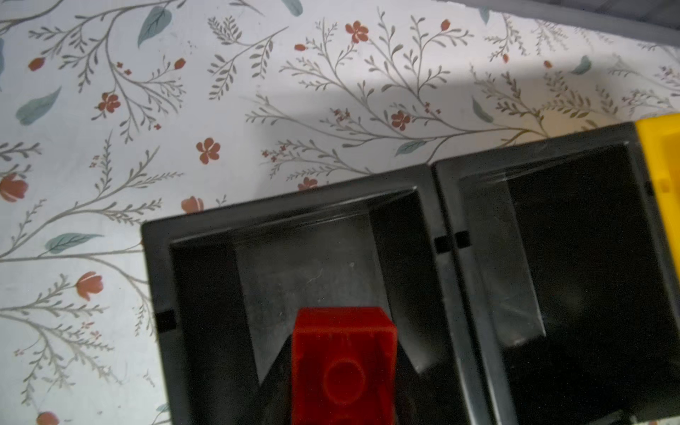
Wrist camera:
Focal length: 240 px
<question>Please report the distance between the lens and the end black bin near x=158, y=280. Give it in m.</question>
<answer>about 0.087m</answer>
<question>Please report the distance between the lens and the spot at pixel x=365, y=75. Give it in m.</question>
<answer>about 0.191m</answer>
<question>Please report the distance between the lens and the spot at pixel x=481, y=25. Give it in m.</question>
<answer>about 0.212m</answer>
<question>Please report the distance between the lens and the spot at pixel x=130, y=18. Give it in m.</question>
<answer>about 0.168m</answer>
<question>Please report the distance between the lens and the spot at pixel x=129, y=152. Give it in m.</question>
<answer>about 0.160m</answer>
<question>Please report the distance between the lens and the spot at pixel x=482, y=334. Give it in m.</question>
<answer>about 0.104m</answer>
